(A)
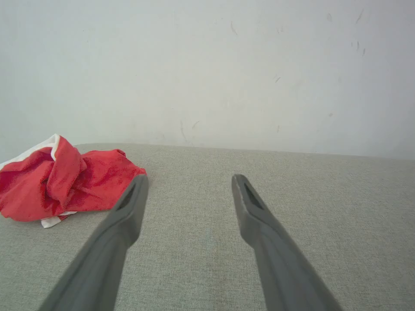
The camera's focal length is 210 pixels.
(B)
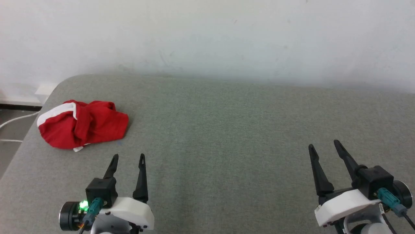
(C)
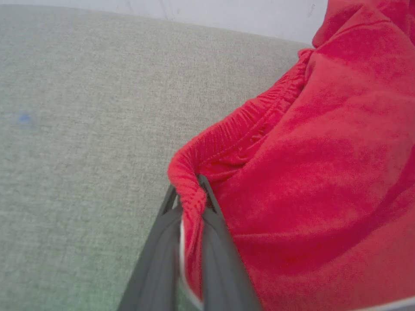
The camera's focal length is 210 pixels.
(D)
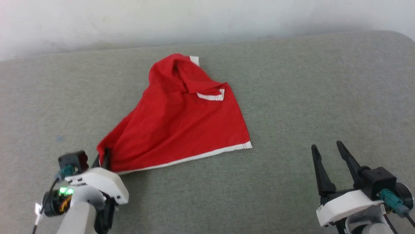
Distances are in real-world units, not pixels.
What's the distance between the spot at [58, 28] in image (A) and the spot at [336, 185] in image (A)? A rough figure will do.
690 mm
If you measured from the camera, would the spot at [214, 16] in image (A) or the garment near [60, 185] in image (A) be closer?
the garment near [60, 185] in image (A)
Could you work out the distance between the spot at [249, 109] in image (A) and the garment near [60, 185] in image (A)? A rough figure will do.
463 mm
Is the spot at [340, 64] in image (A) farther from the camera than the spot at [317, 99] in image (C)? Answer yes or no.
yes
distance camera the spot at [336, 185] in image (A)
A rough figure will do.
343 mm
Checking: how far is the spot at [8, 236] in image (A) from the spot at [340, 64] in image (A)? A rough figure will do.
697 mm
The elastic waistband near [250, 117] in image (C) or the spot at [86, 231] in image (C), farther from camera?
the elastic waistband near [250, 117] in image (C)
